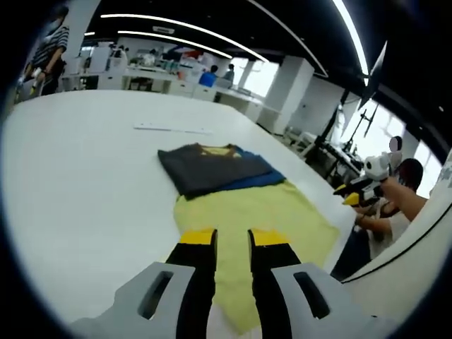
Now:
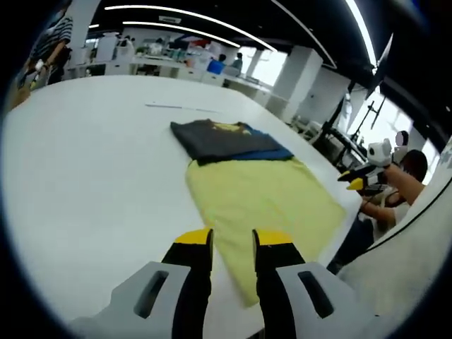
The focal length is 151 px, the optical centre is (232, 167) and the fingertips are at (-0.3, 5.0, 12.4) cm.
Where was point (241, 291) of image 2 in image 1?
[231, 322]
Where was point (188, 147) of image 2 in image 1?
[176, 180]
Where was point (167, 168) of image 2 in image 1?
[154, 204]
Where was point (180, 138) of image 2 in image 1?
[168, 169]
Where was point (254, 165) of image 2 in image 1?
[244, 193]
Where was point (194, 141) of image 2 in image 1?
[182, 172]
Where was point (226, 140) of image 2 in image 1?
[215, 167]
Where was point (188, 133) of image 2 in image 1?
[176, 162]
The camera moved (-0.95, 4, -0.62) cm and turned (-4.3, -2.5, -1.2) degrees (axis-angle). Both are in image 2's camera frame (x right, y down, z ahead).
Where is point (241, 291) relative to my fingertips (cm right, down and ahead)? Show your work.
Match in image 1: (231, 322)
Lens distortion: too large to triangulate
Depth by eye ~ 12.8 cm
Right of the camera ~ 1.1 cm
Down from the camera ~ 14.2 cm
Offset = (right, down, depth) - fingertips = (1.1, 14.2, 12.8) - (-0.3, 5.0, 12.4) = (1.4, 9.2, 0.4) cm
Between the fingers? no
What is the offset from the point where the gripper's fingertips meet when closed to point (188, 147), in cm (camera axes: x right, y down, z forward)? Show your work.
Match in image 1: (176, 180)
Lens distortion: too large to triangulate
Depth by eye ~ 28.8 cm
Right of the camera ~ -8.6 cm
Down from the camera ~ -3.8 cm
Offset = (right, down, depth) - fingertips = (-8.6, -3.8, 28.8) - (-0.3, 5.0, 12.4) = (-8.3, -8.8, 16.4) cm
Between the fingers? no
